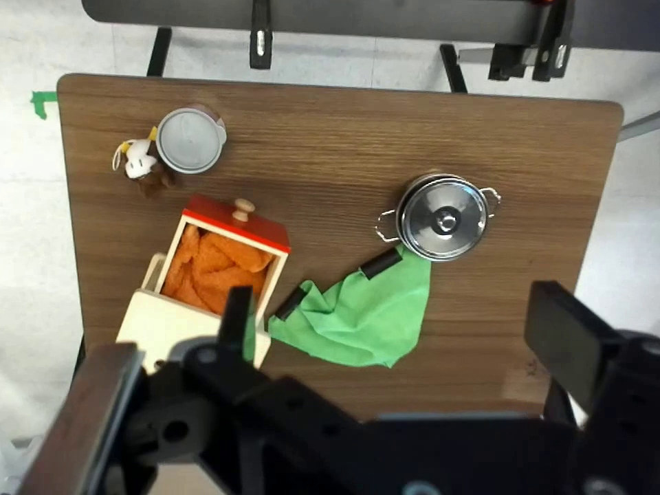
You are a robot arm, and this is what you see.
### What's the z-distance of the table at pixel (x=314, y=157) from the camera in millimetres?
581 millimeters

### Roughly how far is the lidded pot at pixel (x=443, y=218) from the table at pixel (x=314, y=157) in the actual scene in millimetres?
162 millimeters

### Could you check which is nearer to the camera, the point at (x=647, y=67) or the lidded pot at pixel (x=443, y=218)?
the lidded pot at pixel (x=443, y=218)

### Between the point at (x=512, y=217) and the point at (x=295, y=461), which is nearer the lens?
the point at (x=295, y=461)

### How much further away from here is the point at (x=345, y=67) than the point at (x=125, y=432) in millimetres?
1137 millimeters

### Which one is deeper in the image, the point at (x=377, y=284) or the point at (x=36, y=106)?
the point at (x=36, y=106)

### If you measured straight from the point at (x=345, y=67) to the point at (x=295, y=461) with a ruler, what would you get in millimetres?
1241 millimeters

